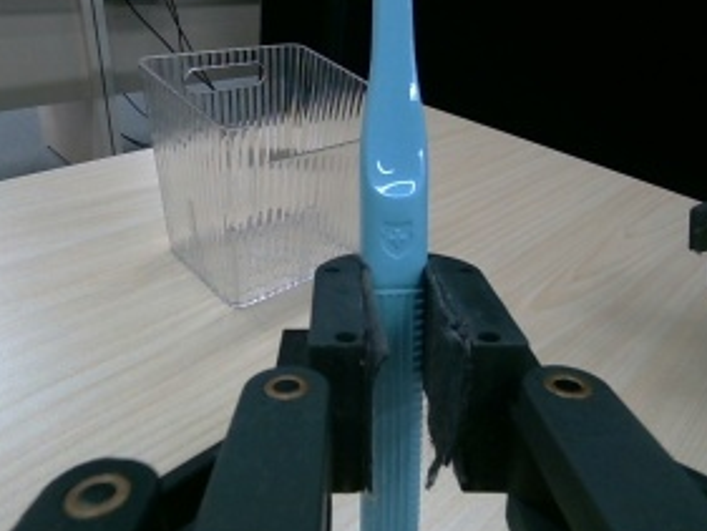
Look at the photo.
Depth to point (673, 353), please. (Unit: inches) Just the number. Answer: 12.3
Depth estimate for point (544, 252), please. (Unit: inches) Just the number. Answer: 15.6
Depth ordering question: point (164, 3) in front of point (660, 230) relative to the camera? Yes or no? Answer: No.
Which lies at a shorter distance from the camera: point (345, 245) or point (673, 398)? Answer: point (673, 398)
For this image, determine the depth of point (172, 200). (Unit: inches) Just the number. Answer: 12.3
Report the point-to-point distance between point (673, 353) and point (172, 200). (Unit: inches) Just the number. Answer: 11.8
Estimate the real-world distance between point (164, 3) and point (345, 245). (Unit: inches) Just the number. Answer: 56.7
